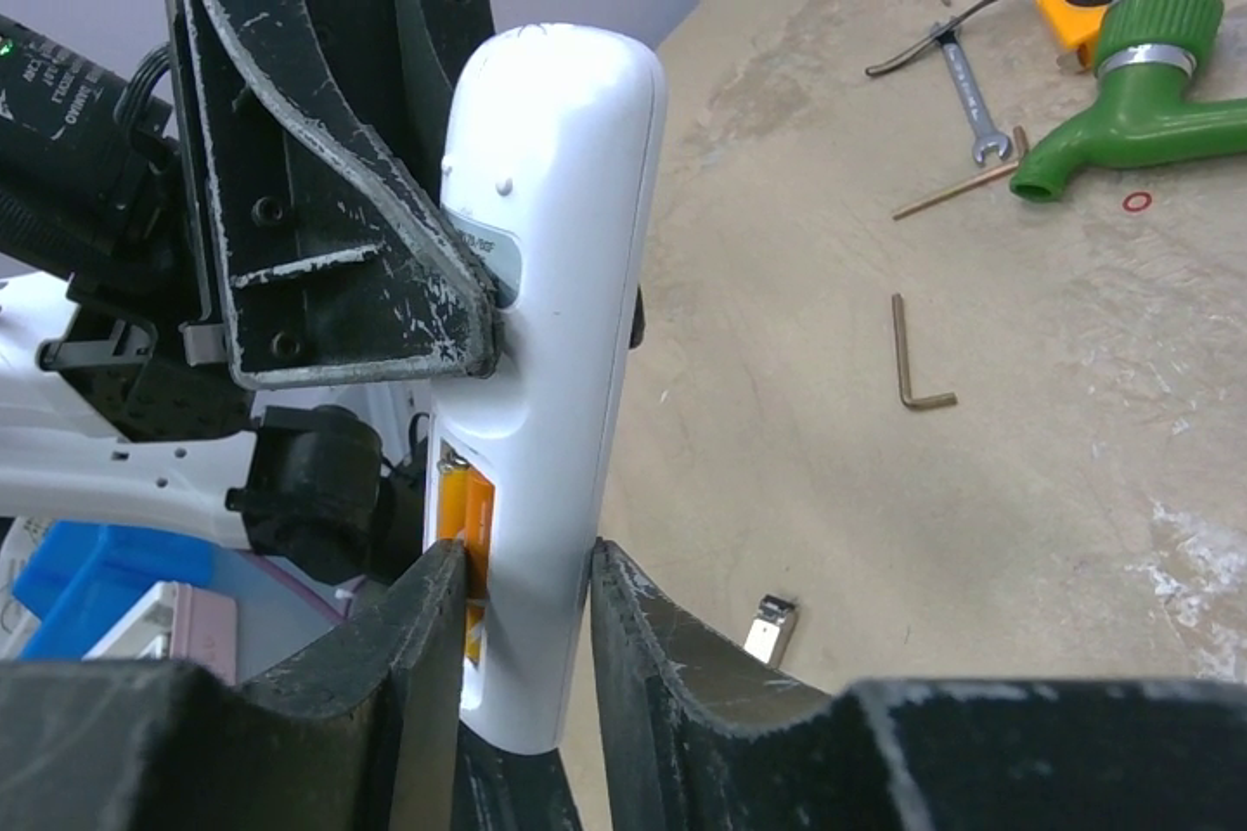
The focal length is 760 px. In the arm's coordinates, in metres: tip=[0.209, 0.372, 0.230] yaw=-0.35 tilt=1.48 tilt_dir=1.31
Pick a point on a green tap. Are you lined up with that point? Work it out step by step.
Green tap: at (1140, 128)
Spot straight below the gripper: (530, 558)
Gap right in the image ≈ 0.154 m
Gap up in the image ≈ 0.197 m
Image right, in the arm's axes = (cos(yaw), sin(yaw)) = (cos(-0.35), sin(-0.35)) = (0.939, -0.343)
Image up, in the arm's axes = (-sin(yaw), cos(yaw)) = (0.343, 0.939)
Move = gap right · image right + gap up · image up = 0.154 · (0.939, -0.343) + 0.197 · (0.343, 0.939) = (0.212, 0.132) m
Goal = tip + move = (0.209, 0.372) + (0.212, 0.132) = (0.421, 0.504) m
Length of the move = √(0.212² + 0.132²) = 0.250 m
Lined up (within 0.02 m)? 0.250 ≥ 0.02, so no
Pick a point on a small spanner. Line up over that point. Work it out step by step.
Small spanner: at (993, 142)
Spot straight below the gripper: (530, 558)
Gap right in the image ≈ 0.113 m
Gap up in the image ≈ 0.246 m
Image right, in the arm's axes = (cos(yaw), sin(yaw)) = (cos(-0.35), sin(-0.35)) = (0.939, -0.343)
Image up, in the arm's axes = (-sin(yaw), cos(yaw)) = (0.343, 0.939)
Move = gap right · image right + gap up · image up = 0.113 · (0.939, -0.343) + 0.246 · (0.343, 0.939) = (0.190, 0.192) m
Goal = tip + move = (0.209, 0.372) + (0.190, 0.192) = (0.399, 0.564) m
Length of the move = √(0.190² + 0.192²) = 0.270 m
Lined up already (within 0.02 m)? 0.270 ≥ 0.02, so no
